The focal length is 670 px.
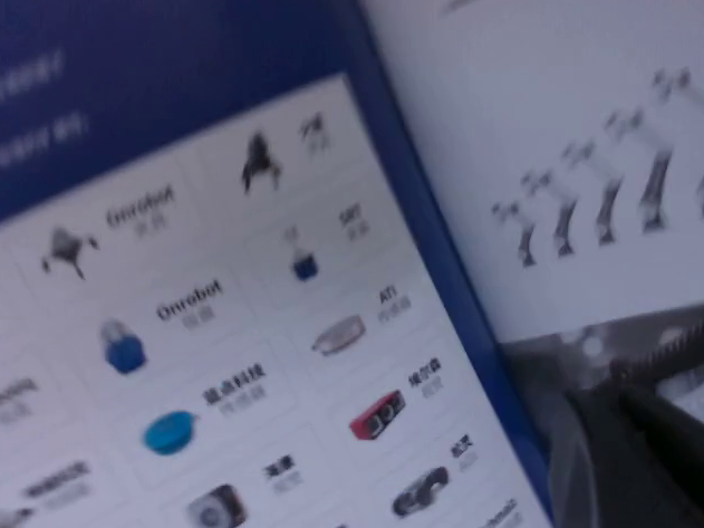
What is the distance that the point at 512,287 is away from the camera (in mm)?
232

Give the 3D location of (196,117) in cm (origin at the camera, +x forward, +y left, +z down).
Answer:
(19.8, 4.5, -4.3)

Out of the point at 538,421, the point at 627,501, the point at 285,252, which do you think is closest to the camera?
the point at 627,501

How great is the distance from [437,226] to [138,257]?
96mm

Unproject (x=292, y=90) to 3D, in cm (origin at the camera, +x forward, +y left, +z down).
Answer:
(20.8, 1.8, -5.3)

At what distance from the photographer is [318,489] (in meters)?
0.209

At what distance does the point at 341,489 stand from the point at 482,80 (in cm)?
14.1

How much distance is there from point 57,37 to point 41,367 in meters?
0.090

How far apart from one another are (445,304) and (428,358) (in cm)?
1.9

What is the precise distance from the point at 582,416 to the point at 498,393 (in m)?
0.133

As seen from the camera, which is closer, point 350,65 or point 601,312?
point 350,65

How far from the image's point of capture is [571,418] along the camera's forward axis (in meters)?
0.105

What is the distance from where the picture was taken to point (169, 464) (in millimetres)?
194

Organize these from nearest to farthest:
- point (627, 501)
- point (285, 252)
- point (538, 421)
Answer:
point (627, 501)
point (285, 252)
point (538, 421)

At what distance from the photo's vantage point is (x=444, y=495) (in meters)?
0.223

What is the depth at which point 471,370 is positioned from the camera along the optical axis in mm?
228

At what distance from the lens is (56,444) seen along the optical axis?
18.4 cm

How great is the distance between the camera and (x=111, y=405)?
189mm

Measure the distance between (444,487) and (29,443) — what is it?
0.127 metres

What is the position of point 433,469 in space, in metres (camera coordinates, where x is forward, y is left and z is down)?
(0.222, -0.027, 0.068)

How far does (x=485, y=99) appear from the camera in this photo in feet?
0.746

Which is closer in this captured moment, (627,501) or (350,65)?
(627,501)

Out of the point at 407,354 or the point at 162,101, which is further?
the point at 407,354
